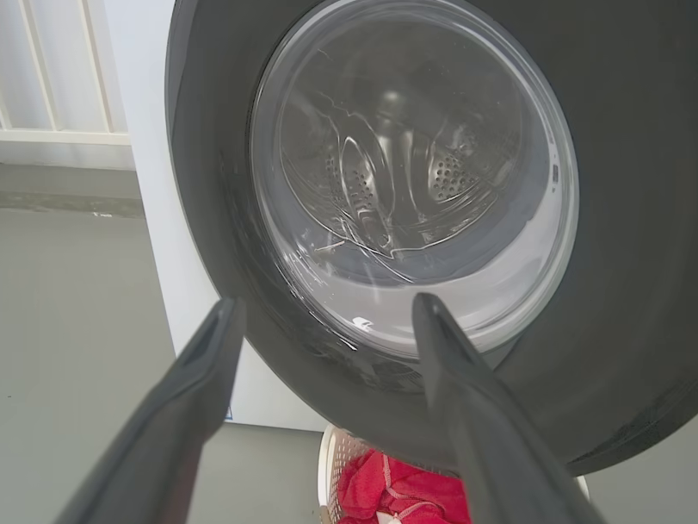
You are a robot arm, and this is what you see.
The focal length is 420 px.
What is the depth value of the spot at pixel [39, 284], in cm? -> Approximately 99.8 cm.
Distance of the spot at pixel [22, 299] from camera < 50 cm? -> No.
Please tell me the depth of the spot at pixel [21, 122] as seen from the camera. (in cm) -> Approximately 122.6 cm.
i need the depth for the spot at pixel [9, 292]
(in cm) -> Approximately 96.4 cm.
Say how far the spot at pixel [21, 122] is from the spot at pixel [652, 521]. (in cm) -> Approximately 174.8 cm.
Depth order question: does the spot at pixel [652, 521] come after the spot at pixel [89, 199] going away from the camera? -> No.
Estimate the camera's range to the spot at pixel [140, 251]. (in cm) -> Approximately 114.2 cm.
